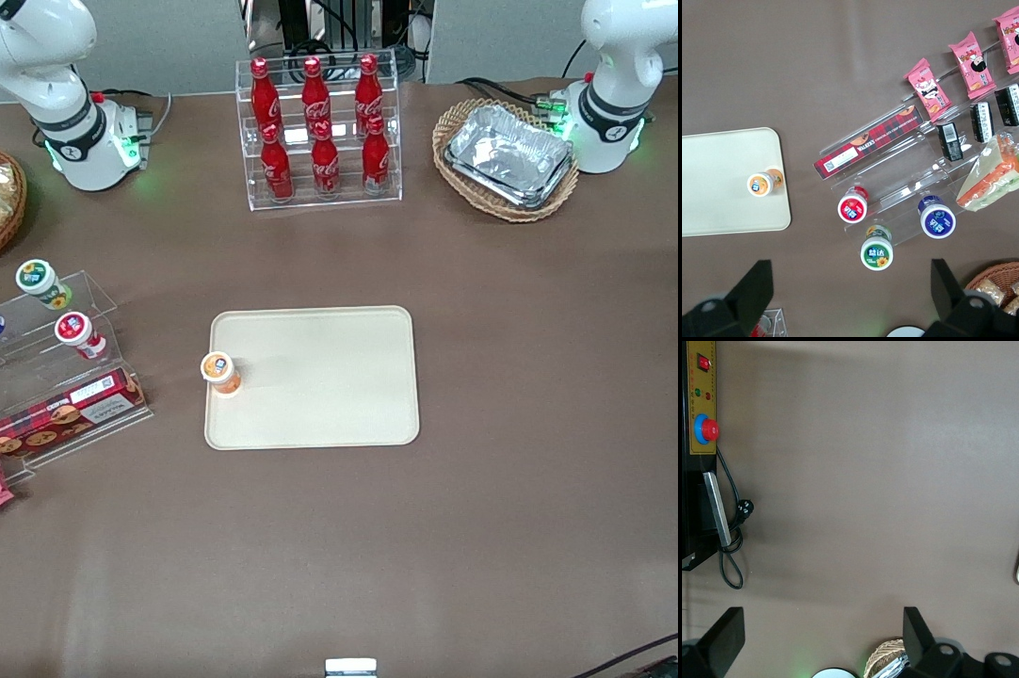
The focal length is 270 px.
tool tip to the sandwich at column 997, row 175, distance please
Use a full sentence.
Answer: The straight-line distance between the gripper tips and the sandwich at column 997, row 175 is 0.333 meters.
